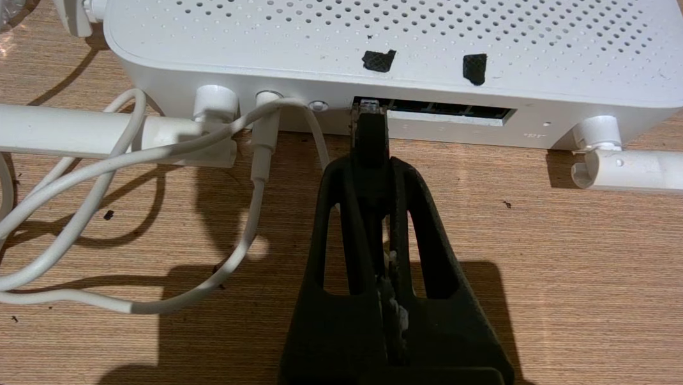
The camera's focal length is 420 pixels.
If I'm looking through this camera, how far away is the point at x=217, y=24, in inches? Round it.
5 inches
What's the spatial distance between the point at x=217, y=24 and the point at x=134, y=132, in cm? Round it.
4 centimeters
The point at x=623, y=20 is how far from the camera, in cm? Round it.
15 centimeters
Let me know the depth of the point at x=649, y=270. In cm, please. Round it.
16 centimeters
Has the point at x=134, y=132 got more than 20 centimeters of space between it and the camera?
no
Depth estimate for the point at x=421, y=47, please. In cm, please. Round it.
13 centimeters
